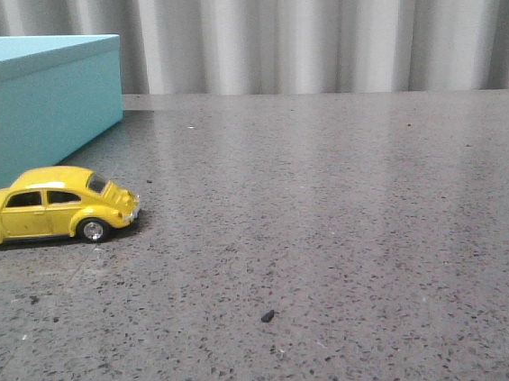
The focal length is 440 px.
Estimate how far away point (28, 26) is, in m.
0.694
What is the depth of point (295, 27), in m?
0.696
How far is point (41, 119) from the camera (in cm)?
38.2
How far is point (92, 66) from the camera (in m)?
0.475
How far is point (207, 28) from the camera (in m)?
0.767
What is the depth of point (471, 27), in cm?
68.5
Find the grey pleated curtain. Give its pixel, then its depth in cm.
(174, 39), 71.8 cm
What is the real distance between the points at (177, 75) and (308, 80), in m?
0.218
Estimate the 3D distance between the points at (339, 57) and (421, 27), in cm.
14.5
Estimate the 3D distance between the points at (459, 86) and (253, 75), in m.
0.336
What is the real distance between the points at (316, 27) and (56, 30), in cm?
43.7
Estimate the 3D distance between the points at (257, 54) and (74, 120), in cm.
37.9
